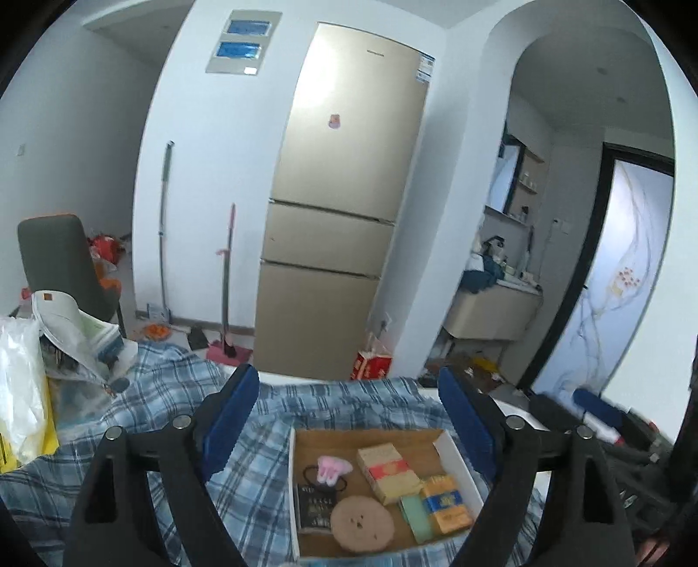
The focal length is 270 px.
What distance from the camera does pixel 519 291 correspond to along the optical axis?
4.842 ft

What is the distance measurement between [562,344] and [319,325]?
5.812 ft

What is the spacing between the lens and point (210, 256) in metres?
1.46

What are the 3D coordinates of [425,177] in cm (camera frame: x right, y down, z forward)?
(43.2, -66.0, 137.0)

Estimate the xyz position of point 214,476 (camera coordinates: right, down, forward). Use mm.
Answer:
(-166, 225, 242)

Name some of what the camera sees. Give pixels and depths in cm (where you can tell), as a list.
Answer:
- round tan disc [361, 523]: 21.8 cm
- blue plaid shirt [144, 418]: 25.2 cm
- pale green bar [414, 519]: 24.2 cm
- gold-and-blue pack [446, 508]: 24.4 cm
- white plastic bag [19, 388]
- pink bunny hair tie [332, 467]

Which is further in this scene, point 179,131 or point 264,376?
point 179,131

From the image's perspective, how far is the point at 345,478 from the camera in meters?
0.30

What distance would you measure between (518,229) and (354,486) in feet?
7.16

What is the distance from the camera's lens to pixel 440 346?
207.0 cm

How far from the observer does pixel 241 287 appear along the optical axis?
5.189 ft

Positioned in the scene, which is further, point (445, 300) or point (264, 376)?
point (445, 300)

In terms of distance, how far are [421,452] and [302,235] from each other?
884mm

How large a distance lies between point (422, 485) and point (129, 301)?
2.26m

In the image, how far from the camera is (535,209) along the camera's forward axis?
5.757ft

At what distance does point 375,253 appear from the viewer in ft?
3.71

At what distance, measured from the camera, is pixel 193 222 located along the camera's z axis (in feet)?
4.42

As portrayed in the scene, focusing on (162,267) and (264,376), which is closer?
(264,376)
